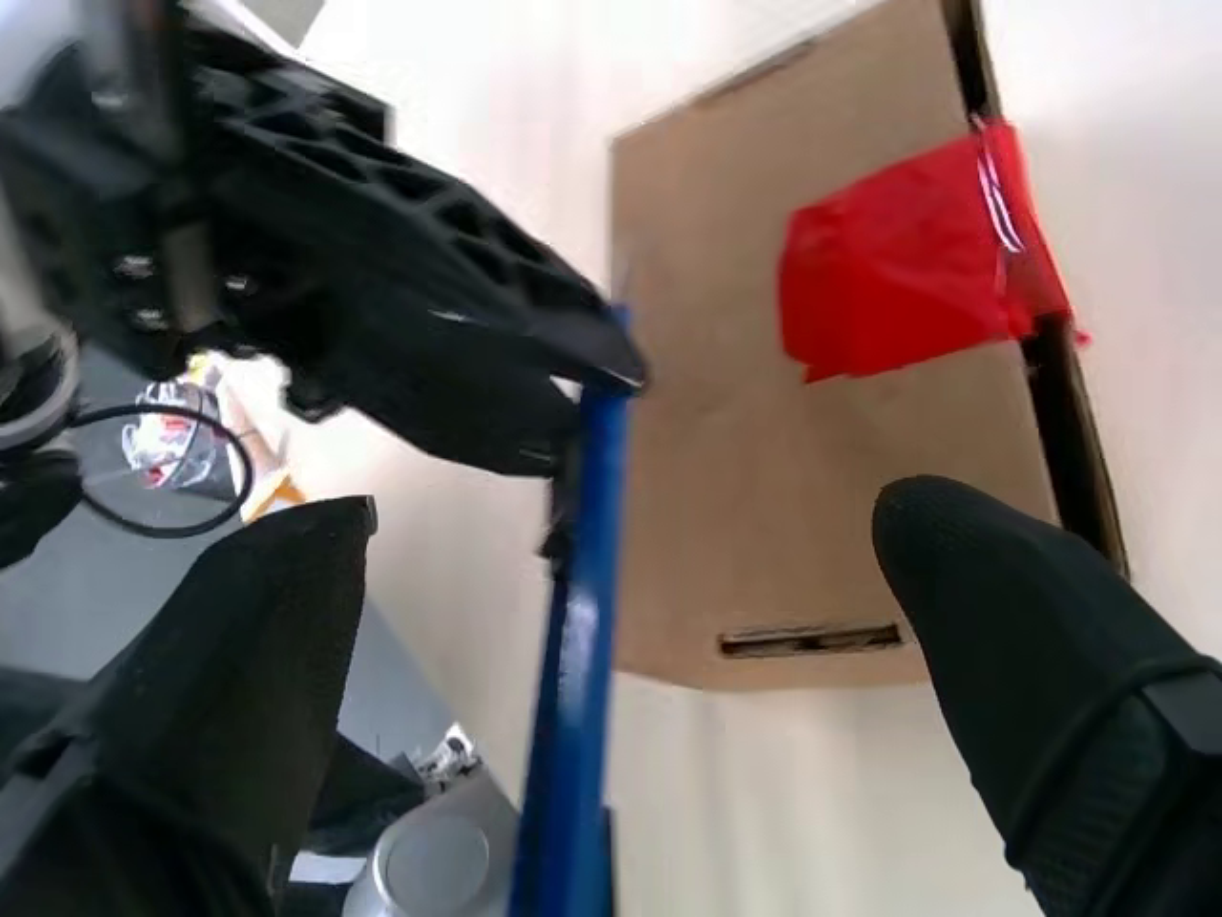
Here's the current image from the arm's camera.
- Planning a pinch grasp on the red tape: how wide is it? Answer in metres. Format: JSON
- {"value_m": 0.050}
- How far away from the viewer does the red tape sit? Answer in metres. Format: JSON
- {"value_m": 0.146}
